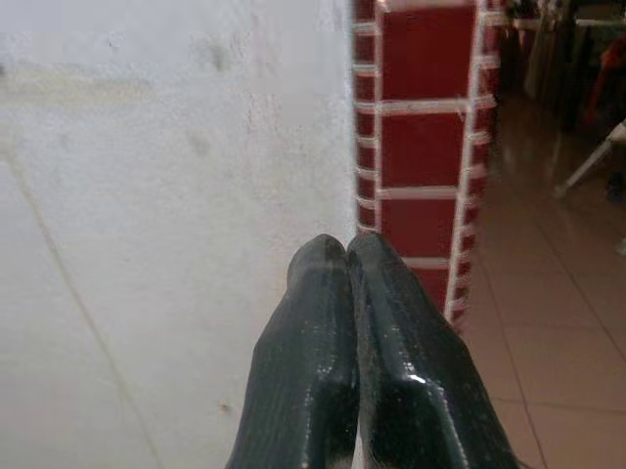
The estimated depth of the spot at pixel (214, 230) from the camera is 0.323 metres.
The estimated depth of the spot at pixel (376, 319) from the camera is 0.066 metres.
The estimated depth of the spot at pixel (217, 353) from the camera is 0.396 metres.
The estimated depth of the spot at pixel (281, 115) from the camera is 0.264 metres.
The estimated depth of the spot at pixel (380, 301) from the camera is 0.067 metres.
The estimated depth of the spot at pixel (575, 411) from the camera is 0.850 metres.
